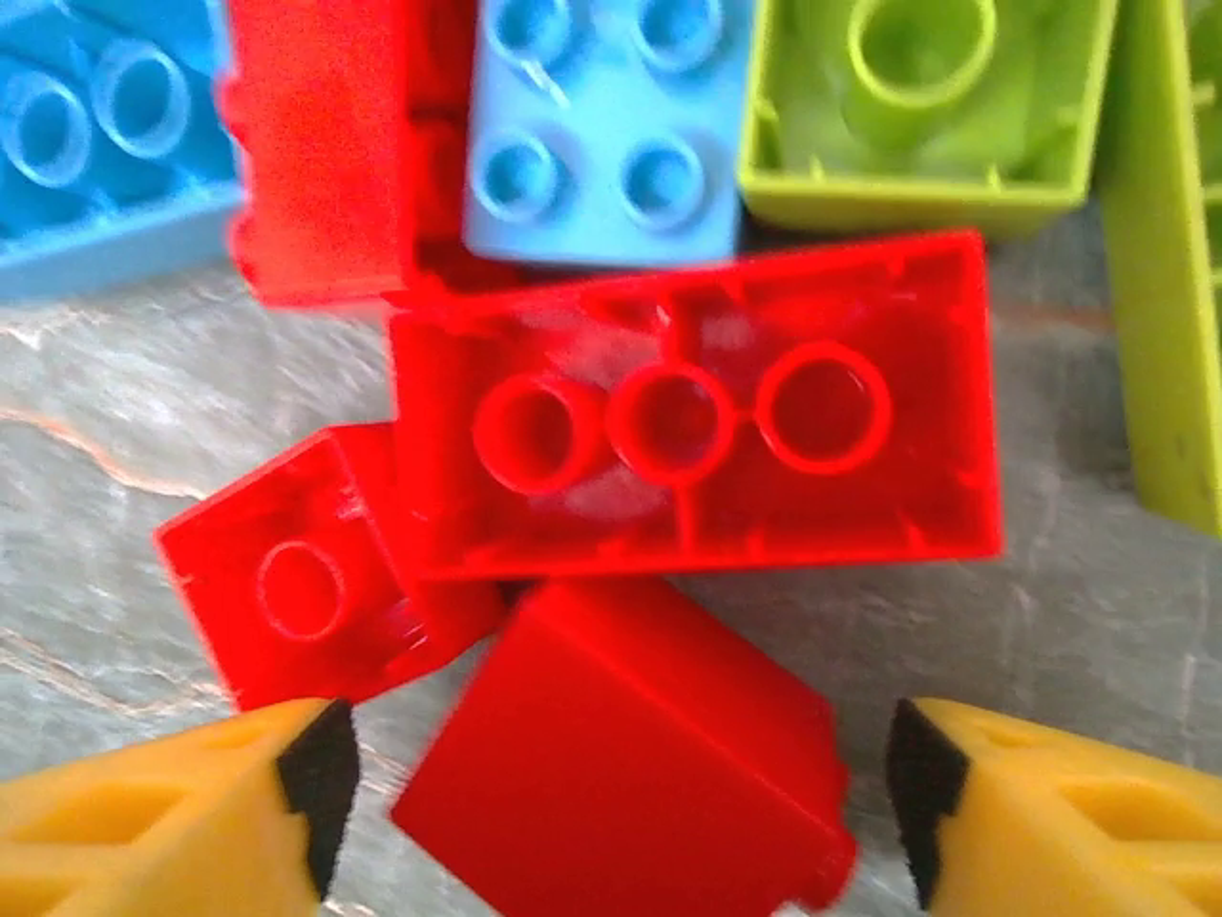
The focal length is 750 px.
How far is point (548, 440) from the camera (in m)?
0.088
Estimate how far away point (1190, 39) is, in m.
0.073
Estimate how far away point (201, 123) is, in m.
0.094
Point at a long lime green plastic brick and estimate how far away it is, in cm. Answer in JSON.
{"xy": [902, 113], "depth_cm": 7.4}
